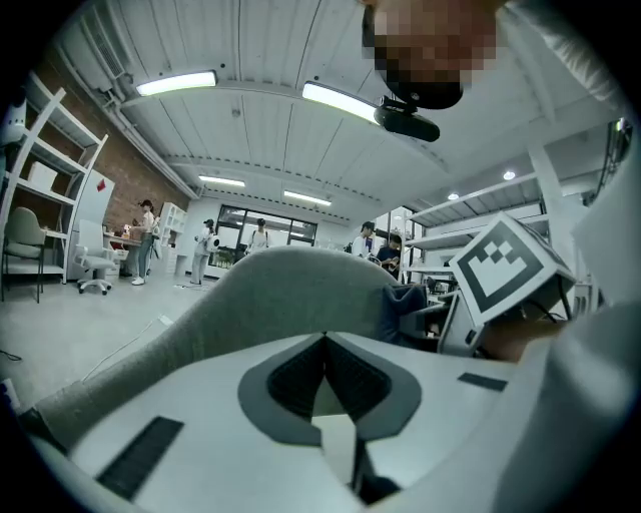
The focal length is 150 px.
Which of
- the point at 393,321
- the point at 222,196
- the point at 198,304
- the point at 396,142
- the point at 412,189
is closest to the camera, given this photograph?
the point at 198,304

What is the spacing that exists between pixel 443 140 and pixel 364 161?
1400mm

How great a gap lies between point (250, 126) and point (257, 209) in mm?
2791

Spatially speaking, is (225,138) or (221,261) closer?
(225,138)

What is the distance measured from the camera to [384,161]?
237.1 centimetres

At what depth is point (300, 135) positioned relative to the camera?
208.7cm

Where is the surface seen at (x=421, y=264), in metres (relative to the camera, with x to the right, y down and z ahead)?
(1.583, 0.108, 2.124)

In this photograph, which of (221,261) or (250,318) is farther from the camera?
(221,261)

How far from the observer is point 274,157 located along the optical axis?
2.700 metres

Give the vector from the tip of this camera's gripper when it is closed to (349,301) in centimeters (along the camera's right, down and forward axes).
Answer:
(3.3, 1.0, 10.2)

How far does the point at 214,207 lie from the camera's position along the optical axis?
4082 millimetres

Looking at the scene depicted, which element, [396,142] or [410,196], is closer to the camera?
[396,142]

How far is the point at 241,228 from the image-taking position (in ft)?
14.313

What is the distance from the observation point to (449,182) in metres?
2.284

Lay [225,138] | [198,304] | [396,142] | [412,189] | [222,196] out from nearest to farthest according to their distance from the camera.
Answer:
[198,304] < [396,142] < [225,138] < [412,189] < [222,196]

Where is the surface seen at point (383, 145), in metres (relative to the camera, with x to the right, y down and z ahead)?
(1.011, -1.810, 2.018)

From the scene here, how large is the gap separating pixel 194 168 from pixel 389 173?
467.0cm

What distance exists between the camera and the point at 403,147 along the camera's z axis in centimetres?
175.3

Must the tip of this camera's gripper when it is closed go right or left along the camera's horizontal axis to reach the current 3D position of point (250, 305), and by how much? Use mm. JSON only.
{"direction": "left", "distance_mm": 93}

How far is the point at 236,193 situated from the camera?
4284 mm

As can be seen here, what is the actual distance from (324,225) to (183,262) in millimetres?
4607

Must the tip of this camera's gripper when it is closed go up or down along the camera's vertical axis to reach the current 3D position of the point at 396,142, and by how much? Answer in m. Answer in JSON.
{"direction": "up", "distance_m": 1.683}

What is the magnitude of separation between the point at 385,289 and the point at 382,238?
681.1cm

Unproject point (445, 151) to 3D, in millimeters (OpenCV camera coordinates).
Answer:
(1994, -1693, 1707)

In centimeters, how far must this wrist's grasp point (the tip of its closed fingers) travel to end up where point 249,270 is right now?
12.9

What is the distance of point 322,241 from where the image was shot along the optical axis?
192.64 inches

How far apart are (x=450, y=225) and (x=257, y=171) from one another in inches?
155.69
